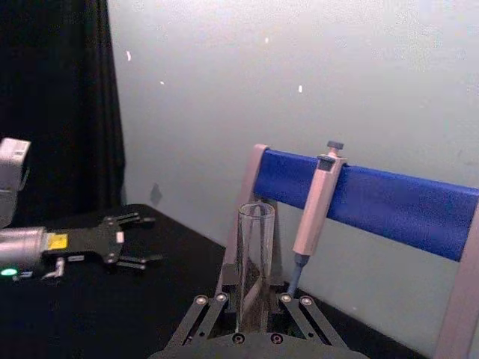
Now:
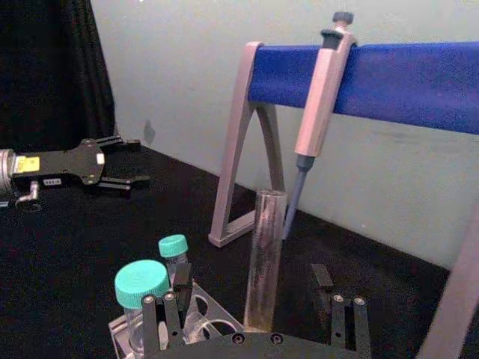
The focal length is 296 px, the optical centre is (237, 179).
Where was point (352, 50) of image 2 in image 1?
[343, 169]
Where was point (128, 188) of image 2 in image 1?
[143, 267]
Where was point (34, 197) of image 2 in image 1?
[60, 274]
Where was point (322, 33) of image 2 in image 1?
[319, 158]
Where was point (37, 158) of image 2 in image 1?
[65, 236]
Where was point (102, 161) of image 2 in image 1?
[121, 240]
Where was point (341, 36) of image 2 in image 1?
[334, 161]
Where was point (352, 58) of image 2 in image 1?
[342, 176]
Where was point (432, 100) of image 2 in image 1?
[406, 222]
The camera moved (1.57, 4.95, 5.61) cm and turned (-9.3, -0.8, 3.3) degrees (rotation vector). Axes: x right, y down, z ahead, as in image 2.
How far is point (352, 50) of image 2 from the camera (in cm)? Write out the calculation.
Same point in image 1: (343, 169)
Lens distortion: small
Corrected for the turn = (343, 169) rotated by (9.3, 0.8, -3.3) degrees = (348, 114)
Shift in y = 114 − 50 = 64 px
Pixels from centre = 114 − 179 = -65 px
Depth = (focal length × move down − pixels from centre × move ahead) ÷ shift = (296 × 4.95 − (-65) × 5.61) ÷ 64 = (1465.2 − (-364.65)) ÷ 64 = 1829.85 ÷ 64 = 28.6 cm
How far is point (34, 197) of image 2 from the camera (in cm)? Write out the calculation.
Same point in image 1: (60, 274)
Lens distortion: small
Corrected for the turn = (60, 274) rotated by (9.3, 0.8, -3.3) degrees = (77, 232)
Shift in x = 77 − 34 = 43 px
Pixels from centre = 77 − 237 = -160 px
Depth = (focal length × move right − pixels from centre × move ahead) ÷ shift = (296 × 1.57 − (-160) × 5.61) ÷ 43 = (464.72 − (-897.6)) ÷ 43 = 1362.32 ÷ 43 = 31.7 cm
